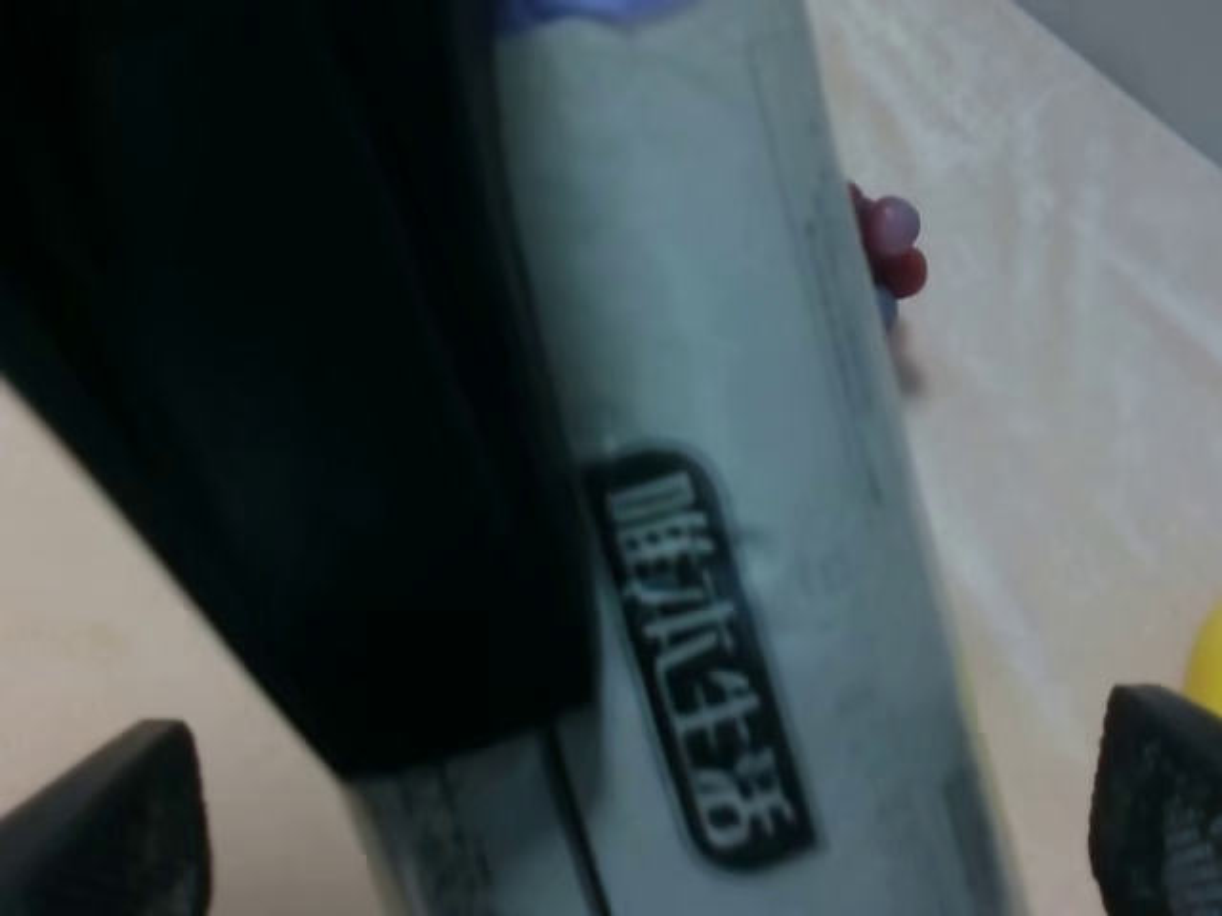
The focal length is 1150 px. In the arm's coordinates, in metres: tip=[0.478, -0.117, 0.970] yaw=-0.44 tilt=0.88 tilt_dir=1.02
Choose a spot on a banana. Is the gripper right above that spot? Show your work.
Banana: at (1207, 668)
Spot straight below the gripper: below the image
Gap right in the image ≈ 0.200 m
Gap up in the image ≈ 0.077 m
Image right, in the arm's axes = (cos(yaw), sin(yaw)) = (cos(-0.44), sin(-0.44)) = (0.905, -0.426)
Image up, in the arm's axes = (-sin(yaw), cos(yaw)) = (0.426, 0.905)
Move = gap right × image right + gap up × image up = 0.200 × (0.905, -0.426) + 0.077 × (0.426, 0.905) = (0.214, -0.016) m
New position = tip + move = (0.478, -0.117) + (0.214, -0.016) = (0.692, -0.133) m
Distance to move = √(0.214² + (-0.016)²) = 0.215 m
Lined up (within 0.02 m)? 0.215 ≥ 0.02, so no
